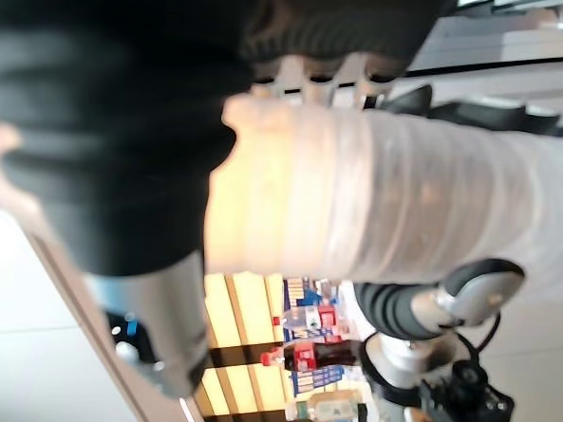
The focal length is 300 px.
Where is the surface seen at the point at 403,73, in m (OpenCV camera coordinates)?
(0.044, -0.050, 0.113)

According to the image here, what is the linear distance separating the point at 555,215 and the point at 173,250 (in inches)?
5.35

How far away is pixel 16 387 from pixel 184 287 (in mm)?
1260

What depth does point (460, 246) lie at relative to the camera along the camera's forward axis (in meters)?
0.12

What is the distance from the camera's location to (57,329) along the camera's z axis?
77.9cm

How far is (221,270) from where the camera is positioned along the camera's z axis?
11.8 centimetres

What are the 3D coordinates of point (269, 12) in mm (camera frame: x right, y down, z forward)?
(-3, -40, 63)

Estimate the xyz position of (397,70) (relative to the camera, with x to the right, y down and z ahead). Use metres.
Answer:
(0.041, -0.049, 0.109)

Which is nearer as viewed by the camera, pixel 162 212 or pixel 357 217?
pixel 162 212

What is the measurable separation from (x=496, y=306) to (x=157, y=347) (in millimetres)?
136

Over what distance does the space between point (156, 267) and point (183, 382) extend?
4.7cm

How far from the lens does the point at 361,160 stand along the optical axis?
0.10 m

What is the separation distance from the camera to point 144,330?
6.7cm

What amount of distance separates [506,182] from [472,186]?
0.045 ft

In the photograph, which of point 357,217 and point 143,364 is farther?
point 357,217

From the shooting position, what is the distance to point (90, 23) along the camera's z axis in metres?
0.04

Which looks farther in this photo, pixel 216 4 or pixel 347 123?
pixel 347 123

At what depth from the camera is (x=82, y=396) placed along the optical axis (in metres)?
0.90

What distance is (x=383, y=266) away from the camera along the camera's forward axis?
11.6cm

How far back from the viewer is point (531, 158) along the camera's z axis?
11.4 cm

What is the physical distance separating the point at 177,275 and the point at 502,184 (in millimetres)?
114

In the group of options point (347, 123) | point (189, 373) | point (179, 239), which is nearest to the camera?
point (179, 239)

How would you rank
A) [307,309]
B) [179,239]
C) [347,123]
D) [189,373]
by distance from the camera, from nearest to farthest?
[179,239] < [189,373] < [347,123] < [307,309]
